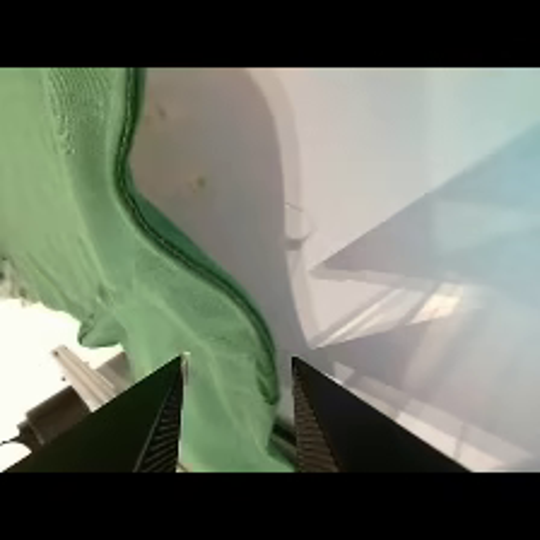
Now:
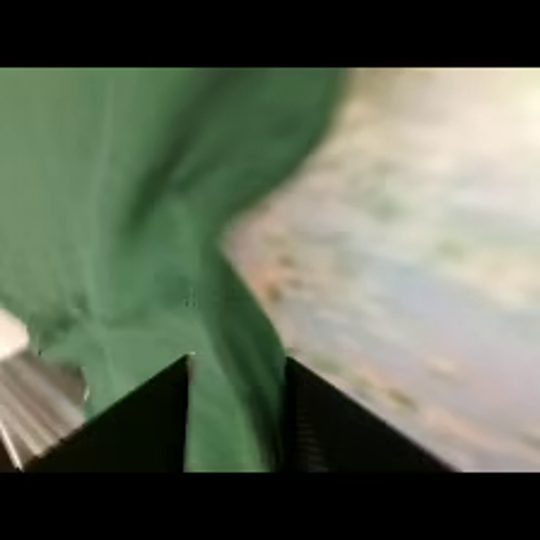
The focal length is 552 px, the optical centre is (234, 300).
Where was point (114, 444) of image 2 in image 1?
on the gripper
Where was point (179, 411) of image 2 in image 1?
on the gripper
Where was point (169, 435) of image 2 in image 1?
on the gripper
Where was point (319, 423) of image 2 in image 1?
on the gripper
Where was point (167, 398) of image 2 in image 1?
on the gripper
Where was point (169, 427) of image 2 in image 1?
on the gripper
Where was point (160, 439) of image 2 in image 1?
on the gripper
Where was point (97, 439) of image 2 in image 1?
on the gripper
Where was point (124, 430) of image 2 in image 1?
on the gripper
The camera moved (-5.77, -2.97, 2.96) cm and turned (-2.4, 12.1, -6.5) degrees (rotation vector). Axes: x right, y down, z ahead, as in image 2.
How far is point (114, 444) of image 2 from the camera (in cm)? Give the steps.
Same point in image 1: it moves with the camera, so can't triangulate
Depth by eye ~ 13.1 cm
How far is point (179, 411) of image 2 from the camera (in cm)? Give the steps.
Same point in image 1: it moves with the camera, so can't triangulate
Depth by eye ~ 17.2 cm
